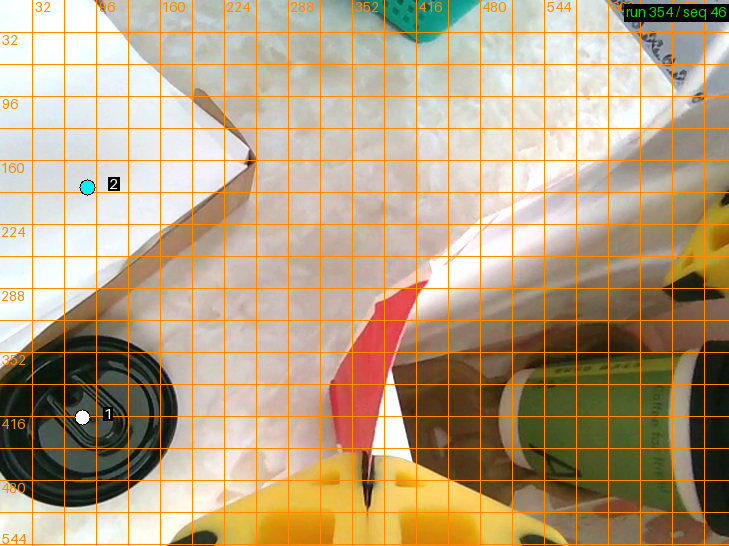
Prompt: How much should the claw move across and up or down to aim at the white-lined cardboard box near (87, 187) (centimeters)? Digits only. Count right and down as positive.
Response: -16.2, -0.9

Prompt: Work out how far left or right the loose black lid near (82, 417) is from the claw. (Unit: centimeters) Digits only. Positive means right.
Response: -15.9

